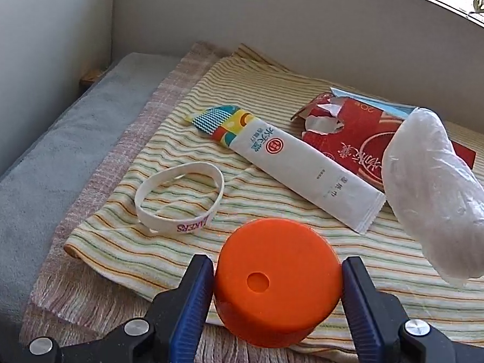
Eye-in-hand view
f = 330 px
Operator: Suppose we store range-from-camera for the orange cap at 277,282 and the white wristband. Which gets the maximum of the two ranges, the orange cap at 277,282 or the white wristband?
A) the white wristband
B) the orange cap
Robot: A
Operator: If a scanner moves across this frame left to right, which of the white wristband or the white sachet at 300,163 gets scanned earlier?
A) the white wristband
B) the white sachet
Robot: A
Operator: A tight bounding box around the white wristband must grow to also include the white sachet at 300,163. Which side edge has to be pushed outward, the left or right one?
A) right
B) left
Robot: A
